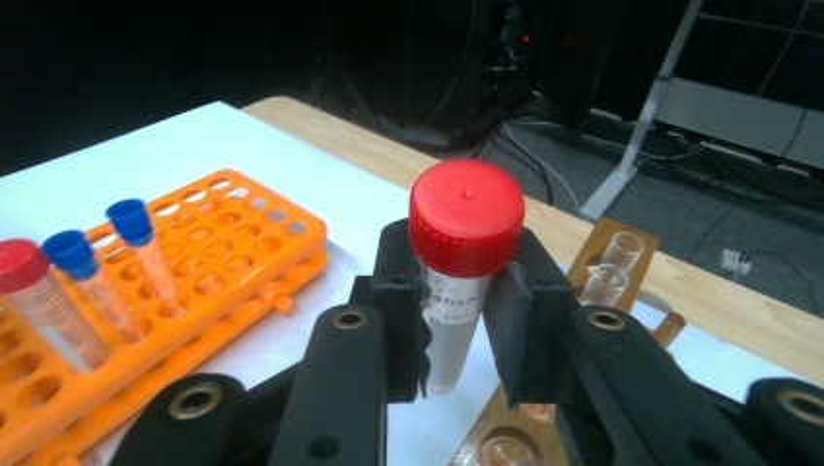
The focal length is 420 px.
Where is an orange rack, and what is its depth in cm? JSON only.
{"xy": [241, 239], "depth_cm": 28.7}
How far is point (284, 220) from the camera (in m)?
0.305
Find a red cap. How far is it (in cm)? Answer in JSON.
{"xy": [467, 197], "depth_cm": 8.0}
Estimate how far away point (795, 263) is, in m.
1.310
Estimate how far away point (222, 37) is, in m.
1.208
